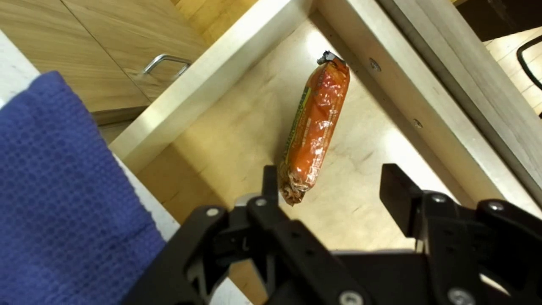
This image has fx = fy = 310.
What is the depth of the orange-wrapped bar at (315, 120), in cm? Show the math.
Physical size ≈ 12.2 cm
Opposite edges: (287, 203), (337, 56)
Size in pixels = √((337 - 287)² + (203 - 56)²) = 155 px
Distance = focal length × physical size / size in pixels = 310 × 12.2 / 155 = 24.4 cm
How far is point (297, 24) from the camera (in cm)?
25.8
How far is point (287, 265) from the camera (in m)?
0.087
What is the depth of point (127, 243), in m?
0.141
